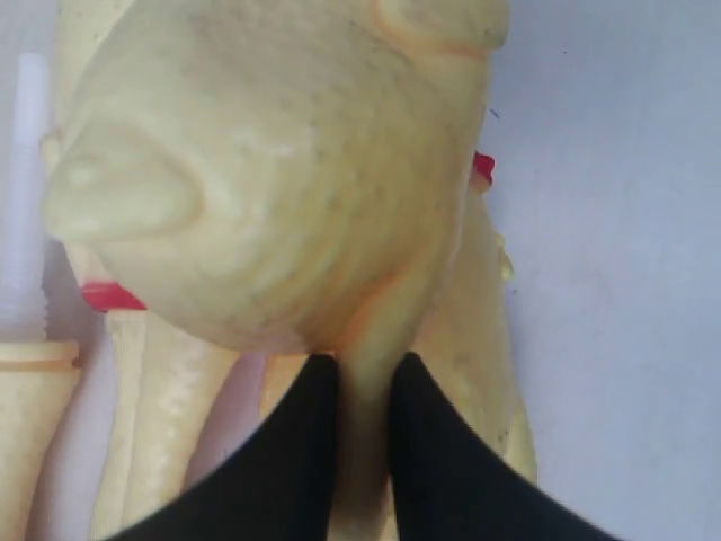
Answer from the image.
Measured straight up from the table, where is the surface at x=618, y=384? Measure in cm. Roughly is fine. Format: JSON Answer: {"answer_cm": 0}
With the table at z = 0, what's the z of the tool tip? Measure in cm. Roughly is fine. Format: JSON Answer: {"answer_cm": 10}
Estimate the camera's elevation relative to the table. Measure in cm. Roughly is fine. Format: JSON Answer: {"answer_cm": 22}
